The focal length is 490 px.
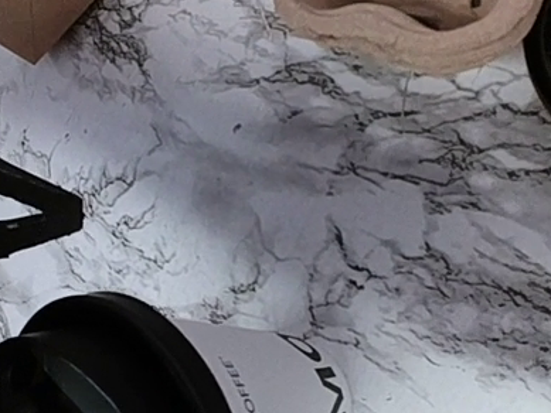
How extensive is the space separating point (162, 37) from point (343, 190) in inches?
6.29

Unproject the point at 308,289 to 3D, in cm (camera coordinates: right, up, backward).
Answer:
(1.4, -3.5, -20.8)

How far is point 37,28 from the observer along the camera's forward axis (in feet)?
1.030

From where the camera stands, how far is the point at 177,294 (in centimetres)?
24.1

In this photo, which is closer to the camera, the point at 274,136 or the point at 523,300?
the point at 523,300

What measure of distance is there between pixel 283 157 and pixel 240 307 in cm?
7.2

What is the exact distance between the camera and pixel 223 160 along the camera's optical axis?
243 mm

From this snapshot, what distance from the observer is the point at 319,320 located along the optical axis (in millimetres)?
202

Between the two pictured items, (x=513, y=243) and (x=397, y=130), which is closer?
(x=513, y=243)

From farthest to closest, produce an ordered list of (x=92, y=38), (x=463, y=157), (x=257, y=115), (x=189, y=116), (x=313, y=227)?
(x=92, y=38), (x=189, y=116), (x=257, y=115), (x=313, y=227), (x=463, y=157)

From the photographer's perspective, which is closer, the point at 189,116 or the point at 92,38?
the point at 189,116

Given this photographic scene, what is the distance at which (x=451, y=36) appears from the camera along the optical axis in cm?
14.0

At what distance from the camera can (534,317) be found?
0.160 m

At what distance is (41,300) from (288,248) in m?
0.188

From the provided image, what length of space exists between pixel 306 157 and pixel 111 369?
146mm

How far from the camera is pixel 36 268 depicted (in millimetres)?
308

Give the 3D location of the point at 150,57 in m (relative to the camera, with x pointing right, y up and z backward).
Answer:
(-0.077, 0.093, -0.287)

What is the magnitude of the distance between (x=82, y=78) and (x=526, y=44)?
282 mm

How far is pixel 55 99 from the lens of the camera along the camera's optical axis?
1.093 feet

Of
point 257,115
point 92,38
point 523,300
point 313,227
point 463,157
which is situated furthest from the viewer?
point 92,38

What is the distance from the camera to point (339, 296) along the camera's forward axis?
20.0 centimetres

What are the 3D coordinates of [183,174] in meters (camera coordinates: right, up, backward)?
(-0.048, 0.017, -0.254)

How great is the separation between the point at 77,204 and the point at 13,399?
8.2cm
